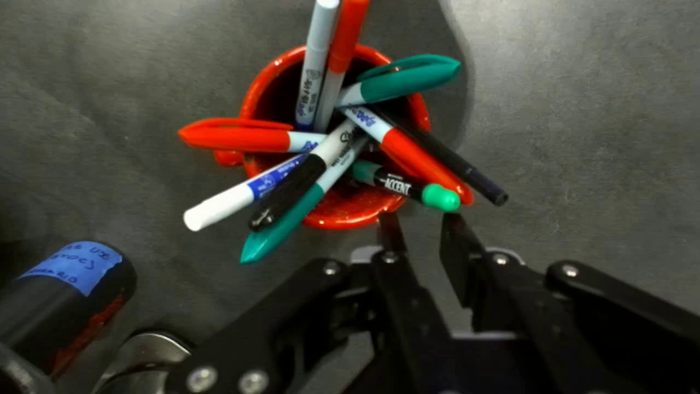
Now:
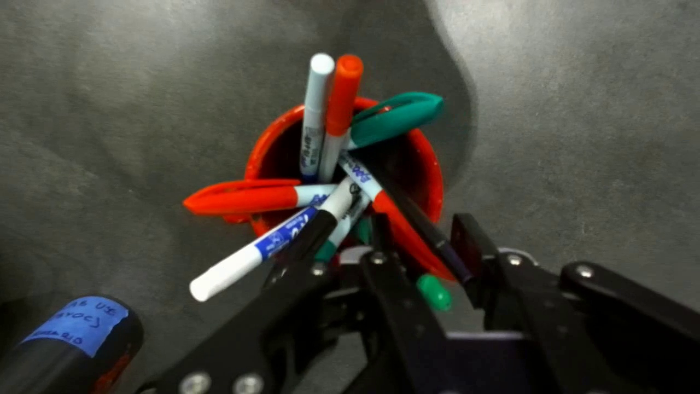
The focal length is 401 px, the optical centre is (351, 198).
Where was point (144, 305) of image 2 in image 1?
[137, 252]
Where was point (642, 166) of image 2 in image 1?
[627, 135]
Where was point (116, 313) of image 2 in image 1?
[110, 258]
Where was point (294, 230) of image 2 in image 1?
[285, 174]
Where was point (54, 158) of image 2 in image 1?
[51, 101]
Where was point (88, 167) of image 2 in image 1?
[84, 112]
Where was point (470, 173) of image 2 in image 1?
[460, 135]
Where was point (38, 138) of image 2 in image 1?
[34, 79]
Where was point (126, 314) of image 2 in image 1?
[119, 260]
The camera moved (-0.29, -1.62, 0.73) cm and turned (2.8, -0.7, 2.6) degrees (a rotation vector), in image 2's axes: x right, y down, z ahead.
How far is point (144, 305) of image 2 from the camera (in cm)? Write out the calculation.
Match in image 1: (137, 252)
Lens distortion: small
With the camera's turn undone = (137, 252) rotated by (-2.8, 0.7, -2.6) degrees = (145, 281)
Shift in y = 281 − 305 = -24 px
Pixels from centre = 281 − 198 = 83 px
Depth = (focal length × move down − pixels from centre × move ahead) ÷ shift = (401 × (-1.62) − 83 × 0.73) ÷ (-24) = (-649.62 − 60.59) ÷ (-24) = -710.21 ÷ (-24) = 29.6 cm
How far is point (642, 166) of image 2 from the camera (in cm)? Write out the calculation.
Match in image 1: (627, 135)
Lens distortion: small
With the camera's turn undone = (627, 135) rotated by (-2.8, 0.7, -2.6) degrees = (630, 142)
Shift in y = 142 − 166 = -24 px
Pixels from centre = 142 − 198 = -56 px
Depth = (focal length × move down − pixels from centre × move ahead) ÷ shift = (401 × (-1.62) − (-56) × 0.73) ÷ (-24) = (-649.62 − (-40.88)) ÷ (-24) = -608.74 ÷ (-24) = 25.4 cm
